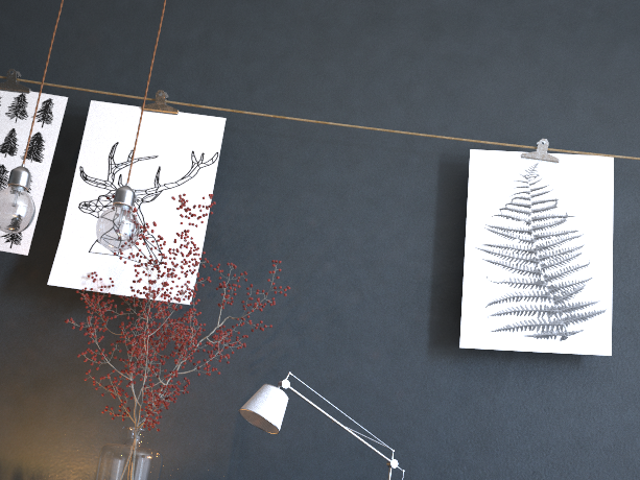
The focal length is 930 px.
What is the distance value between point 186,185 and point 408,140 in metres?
0.76

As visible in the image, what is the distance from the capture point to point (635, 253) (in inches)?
118

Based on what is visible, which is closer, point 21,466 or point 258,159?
point 21,466

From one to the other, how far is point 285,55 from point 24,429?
4.96 feet

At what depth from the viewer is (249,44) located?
3269 mm

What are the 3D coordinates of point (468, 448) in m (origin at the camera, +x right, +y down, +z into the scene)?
(0.46, 0.65, 2.83)

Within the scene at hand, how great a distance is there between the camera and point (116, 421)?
2.89 m

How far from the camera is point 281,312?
2978 mm

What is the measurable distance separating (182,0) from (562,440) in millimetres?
1982

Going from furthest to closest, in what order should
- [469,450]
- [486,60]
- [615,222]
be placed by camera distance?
[486,60]
[615,222]
[469,450]

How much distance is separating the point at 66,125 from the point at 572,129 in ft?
5.63

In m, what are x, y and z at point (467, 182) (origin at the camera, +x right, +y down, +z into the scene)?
(0.49, -0.19, 3.09)

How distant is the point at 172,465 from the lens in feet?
9.33

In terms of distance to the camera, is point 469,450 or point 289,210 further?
point 289,210

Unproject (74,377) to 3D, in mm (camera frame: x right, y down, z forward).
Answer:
(-778, 436, 2942)

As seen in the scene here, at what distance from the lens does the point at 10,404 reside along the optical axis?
9.59 feet

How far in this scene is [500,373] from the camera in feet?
9.49

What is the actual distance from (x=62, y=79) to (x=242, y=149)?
683 millimetres

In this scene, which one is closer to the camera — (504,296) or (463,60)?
(504,296)

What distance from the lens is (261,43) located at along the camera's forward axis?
10.7 ft

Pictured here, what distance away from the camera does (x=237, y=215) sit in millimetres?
3083

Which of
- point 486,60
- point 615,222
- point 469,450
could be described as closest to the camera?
point 469,450

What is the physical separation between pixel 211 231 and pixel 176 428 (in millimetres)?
652
